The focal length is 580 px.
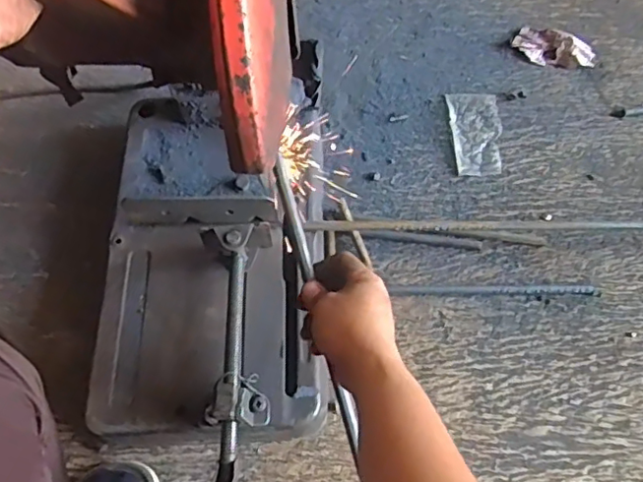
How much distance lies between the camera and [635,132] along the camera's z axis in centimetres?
84.6

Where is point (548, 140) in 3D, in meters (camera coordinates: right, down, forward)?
(0.338, -0.150, 0.848)

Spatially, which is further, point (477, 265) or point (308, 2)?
point (308, 2)

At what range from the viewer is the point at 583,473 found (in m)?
0.662

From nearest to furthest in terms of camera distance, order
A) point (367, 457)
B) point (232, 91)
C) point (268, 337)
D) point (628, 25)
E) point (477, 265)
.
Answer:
1. point (232, 91)
2. point (367, 457)
3. point (268, 337)
4. point (477, 265)
5. point (628, 25)

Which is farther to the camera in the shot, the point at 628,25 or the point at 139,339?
the point at 628,25

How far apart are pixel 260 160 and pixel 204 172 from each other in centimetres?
39.6

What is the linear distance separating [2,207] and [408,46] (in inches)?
25.30

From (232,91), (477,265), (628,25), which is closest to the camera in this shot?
(232,91)

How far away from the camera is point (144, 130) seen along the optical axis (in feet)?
2.592

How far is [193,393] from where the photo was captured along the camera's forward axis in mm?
641

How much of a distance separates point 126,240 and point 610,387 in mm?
618

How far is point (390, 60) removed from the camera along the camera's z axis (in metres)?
0.917

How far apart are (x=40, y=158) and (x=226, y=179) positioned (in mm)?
306

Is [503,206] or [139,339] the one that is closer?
[139,339]

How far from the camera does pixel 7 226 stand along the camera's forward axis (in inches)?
32.05

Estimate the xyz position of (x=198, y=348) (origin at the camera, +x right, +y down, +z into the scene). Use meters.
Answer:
(-0.138, 0.121, 0.665)

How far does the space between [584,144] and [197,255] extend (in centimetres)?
57.6

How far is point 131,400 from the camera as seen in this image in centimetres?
64.4

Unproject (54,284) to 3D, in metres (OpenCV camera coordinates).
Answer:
(-0.347, 0.057, 0.781)

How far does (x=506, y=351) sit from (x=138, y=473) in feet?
1.494

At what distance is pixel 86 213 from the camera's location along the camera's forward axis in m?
0.820

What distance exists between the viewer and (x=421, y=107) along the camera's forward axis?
879 mm
